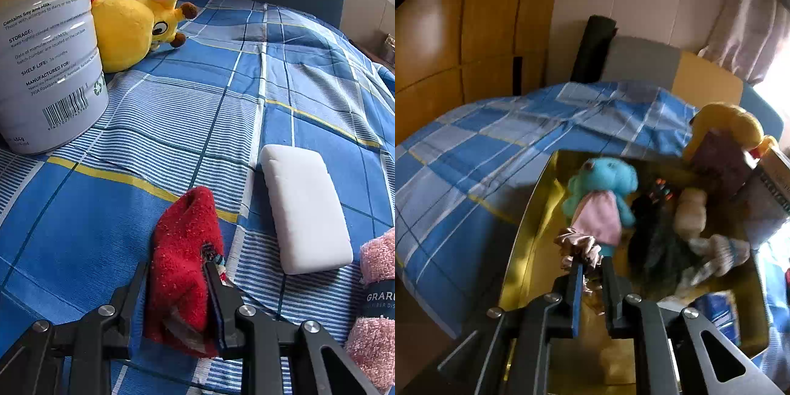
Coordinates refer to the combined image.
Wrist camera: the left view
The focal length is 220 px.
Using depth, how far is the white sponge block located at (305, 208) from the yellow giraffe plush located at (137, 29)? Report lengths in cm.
23.4 cm
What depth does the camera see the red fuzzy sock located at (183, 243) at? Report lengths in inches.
4.5 in
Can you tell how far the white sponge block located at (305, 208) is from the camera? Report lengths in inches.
5.3 in
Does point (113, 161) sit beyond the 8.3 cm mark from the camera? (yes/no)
yes
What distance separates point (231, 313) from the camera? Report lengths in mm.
75 mm
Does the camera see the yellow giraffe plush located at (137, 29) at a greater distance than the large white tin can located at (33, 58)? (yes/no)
yes
